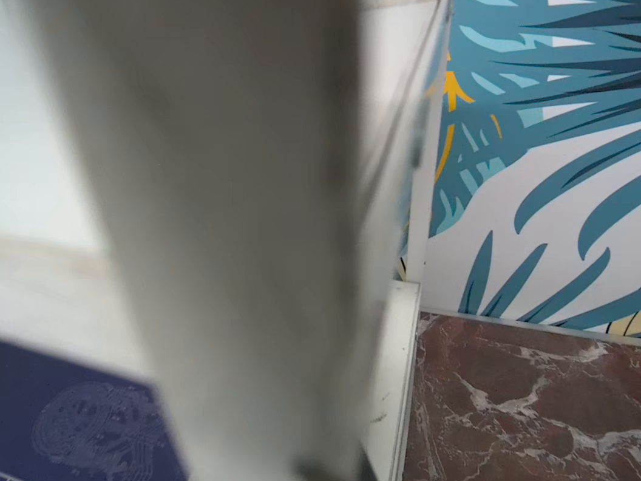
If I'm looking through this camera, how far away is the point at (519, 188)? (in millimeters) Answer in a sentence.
From the lens, the point at (519, 188) is about 419 millimeters away.
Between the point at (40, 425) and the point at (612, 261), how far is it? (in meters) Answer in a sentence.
The distance from the point at (612, 261) to the point at (40, 425) is 0.502 meters.
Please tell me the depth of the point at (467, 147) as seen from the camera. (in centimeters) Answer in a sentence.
The z-distance from the camera to the point at (467, 147) is 40.8 centimeters.
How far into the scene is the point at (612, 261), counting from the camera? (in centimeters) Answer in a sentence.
The estimated depth of the point at (612, 261) from the camera is 43.8 centimeters.
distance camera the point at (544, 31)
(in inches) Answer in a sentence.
The point at (544, 31) has a depth from the camera of 13.4 inches.
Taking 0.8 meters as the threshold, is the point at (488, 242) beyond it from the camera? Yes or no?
No.
